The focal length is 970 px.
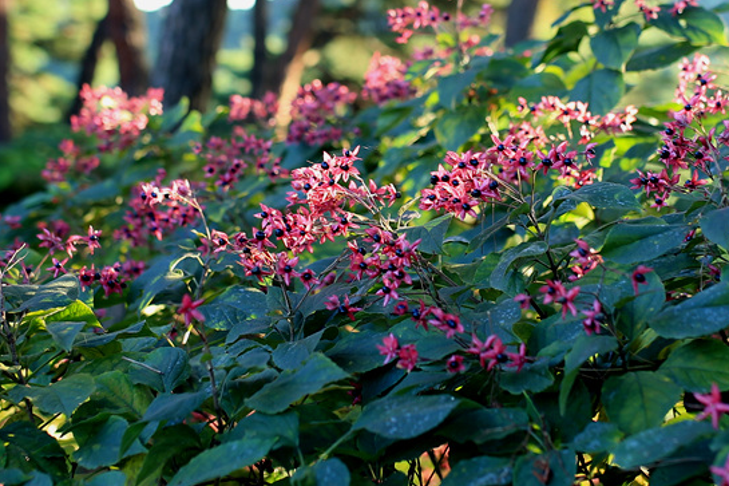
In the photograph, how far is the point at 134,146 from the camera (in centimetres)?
303

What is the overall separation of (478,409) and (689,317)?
0.31m

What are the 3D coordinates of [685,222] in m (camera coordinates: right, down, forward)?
(0.49, -0.03, 1.45)

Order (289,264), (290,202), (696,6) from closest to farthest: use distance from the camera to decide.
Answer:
(289,264) → (290,202) → (696,6)

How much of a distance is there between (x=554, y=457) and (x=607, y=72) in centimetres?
121

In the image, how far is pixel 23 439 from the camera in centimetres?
155

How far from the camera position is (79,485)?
4.71ft

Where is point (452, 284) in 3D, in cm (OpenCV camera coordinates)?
(15, 7, 162)

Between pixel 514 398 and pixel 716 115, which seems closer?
pixel 514 398

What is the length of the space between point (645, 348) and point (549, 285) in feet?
0.58

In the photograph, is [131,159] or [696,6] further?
[131,159]

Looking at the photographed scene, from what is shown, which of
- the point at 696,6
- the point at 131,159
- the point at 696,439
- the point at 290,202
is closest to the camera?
the point at 696,439

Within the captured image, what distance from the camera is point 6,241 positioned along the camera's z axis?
113 inches

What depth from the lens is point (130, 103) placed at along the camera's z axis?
10.8ft

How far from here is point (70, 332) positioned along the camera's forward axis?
1579 mm

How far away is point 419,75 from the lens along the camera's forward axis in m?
2.73

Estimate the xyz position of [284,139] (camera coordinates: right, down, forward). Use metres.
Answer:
(-0.26, -0.34, 3.14)

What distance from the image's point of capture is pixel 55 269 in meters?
2.20

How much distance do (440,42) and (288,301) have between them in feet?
4.31

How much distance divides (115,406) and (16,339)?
29 cm

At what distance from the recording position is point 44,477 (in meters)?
1.35

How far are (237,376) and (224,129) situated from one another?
2371 mm

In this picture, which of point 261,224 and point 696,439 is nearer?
point 696,439
